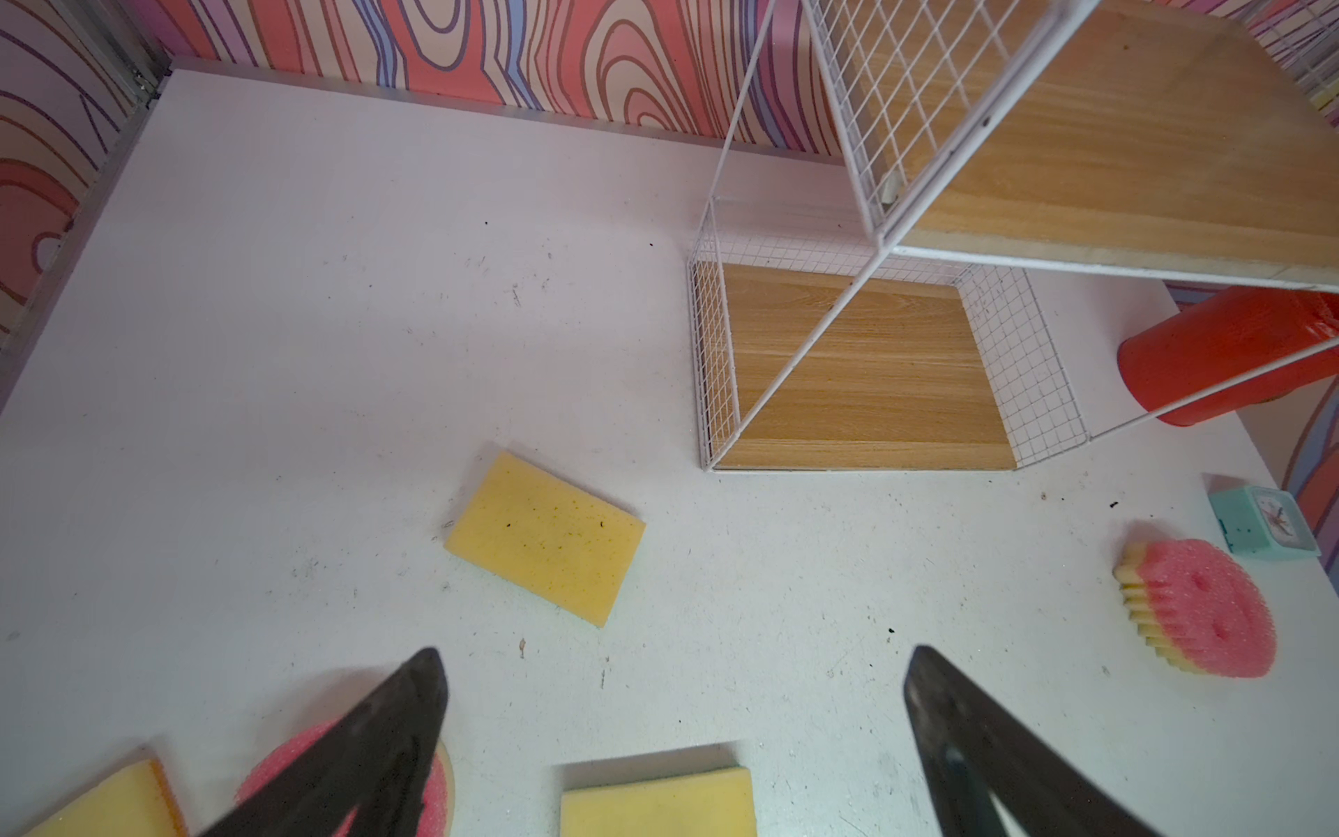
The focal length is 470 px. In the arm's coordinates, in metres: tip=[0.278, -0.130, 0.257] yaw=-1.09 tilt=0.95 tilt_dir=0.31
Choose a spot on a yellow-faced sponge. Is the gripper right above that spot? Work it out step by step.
Yellow-faced sponge: at (547, 536)
Where the gripper would land: (585, 665)
Offset right in the picture ≈ -0.033 m
Offset up in the picture ≈ 0.073 m
Picture right, in the arm's axes = (cos(yaw), sin(yaw)) = (cos(-1.09), sin(-1.09)) = (0.462, -0.887)
Picture up, in the arm's axes = (-sin(yaw), cos(yaw)) = (0.887, 0.462)
Move = offset right · picture right + offset up · picture up = -0.033 · (0.462, -0.887) + 0.073 · (0.887, 0.462) = (0.050, 0.063) m
Target = tip + move = (0.278, -0.130) + (0.050, 0.063) = (0.328, -0.067) m
Distance to move = √(0.050² + 0.063²) = 0.080 m
Lined up (within 0.02 m)? 0.080 ≥ 0.02, so no
